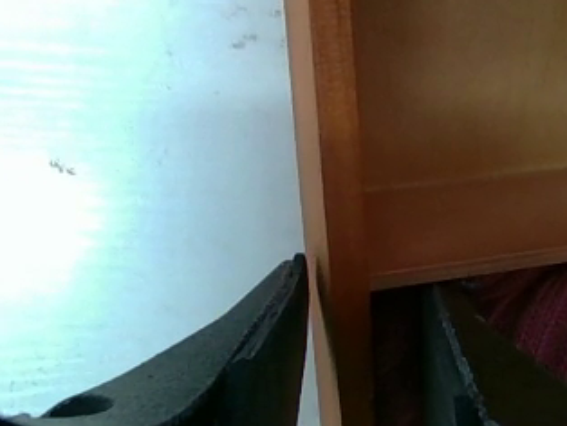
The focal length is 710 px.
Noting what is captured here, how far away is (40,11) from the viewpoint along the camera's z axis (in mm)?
154

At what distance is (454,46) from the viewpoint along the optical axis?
6.23 inches

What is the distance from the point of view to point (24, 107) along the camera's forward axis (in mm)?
160

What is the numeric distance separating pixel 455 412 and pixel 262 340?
0.033 metres

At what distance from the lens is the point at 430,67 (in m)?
0.159

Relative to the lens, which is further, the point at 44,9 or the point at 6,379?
the point at 6,379

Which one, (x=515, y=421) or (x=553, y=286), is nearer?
(x=515, y=421)

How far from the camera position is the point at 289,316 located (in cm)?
11.7

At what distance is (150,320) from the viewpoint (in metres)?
0.179

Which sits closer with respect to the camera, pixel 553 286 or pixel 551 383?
pixel 551 383

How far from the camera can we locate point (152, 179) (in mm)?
168

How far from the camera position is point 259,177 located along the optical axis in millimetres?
169

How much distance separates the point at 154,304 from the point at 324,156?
0.079 metres

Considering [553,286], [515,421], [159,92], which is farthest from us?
[159,92]

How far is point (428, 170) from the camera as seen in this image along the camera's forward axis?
0.165 meters

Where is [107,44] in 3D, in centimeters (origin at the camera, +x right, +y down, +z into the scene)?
(-3.7, -3.6, 15.7)

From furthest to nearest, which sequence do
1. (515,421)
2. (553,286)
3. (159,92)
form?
(159,92)
(553,286)
(515,421)

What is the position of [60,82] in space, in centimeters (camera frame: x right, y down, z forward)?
(-4.7, -2.8, 15.9)

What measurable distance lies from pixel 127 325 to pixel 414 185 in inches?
3.04

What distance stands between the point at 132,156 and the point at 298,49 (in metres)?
0.055

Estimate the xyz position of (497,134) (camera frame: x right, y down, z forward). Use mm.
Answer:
(51, -19, 164)

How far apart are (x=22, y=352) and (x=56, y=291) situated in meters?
0.018

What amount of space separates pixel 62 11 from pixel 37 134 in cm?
2.7
